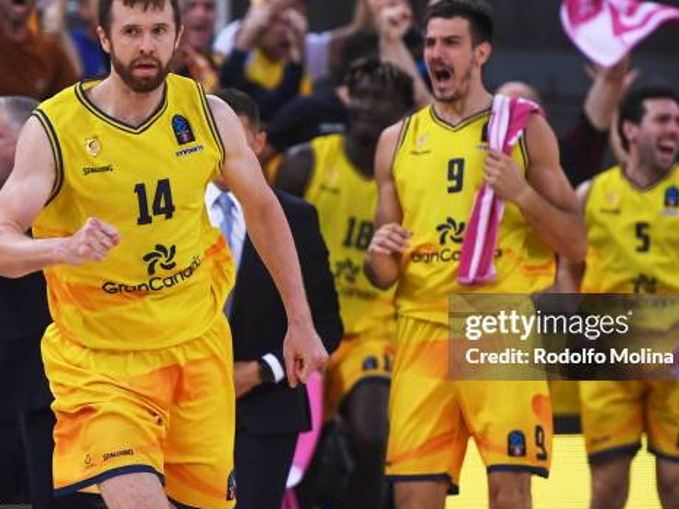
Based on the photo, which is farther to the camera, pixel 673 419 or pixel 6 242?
pixel 673 419

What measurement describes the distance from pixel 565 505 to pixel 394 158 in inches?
134

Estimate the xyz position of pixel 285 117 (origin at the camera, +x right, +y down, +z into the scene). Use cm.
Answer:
(-31, -78, 1861)

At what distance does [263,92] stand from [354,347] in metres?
2.86

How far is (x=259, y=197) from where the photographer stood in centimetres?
1125

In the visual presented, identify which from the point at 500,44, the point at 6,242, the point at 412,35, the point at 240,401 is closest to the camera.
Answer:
the point at 6,242

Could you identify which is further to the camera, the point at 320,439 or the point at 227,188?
the point at 320,439

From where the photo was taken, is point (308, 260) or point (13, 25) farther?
point (13, 25)

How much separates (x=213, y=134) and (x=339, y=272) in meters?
5.79

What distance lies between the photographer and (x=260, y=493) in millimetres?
13149

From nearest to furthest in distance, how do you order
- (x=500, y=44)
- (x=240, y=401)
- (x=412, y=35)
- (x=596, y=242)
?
(x=240, y=401) → (x=596, y=242) → (x=412, y=35) → (x=500, y=44)

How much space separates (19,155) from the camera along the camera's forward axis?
10.6 m

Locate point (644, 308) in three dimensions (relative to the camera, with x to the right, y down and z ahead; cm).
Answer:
(149, 26, 1599)

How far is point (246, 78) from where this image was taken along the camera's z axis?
1945 centimetres

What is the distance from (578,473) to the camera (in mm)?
17324

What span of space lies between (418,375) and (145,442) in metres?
3.12

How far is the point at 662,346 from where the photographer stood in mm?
15989

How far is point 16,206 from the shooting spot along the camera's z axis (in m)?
10.3

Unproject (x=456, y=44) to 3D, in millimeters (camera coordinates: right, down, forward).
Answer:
(496, -893, 13953)

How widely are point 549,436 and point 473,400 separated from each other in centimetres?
36

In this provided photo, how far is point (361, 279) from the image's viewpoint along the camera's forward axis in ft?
55.2

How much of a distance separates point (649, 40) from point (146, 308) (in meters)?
14.4

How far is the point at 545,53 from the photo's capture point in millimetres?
24293
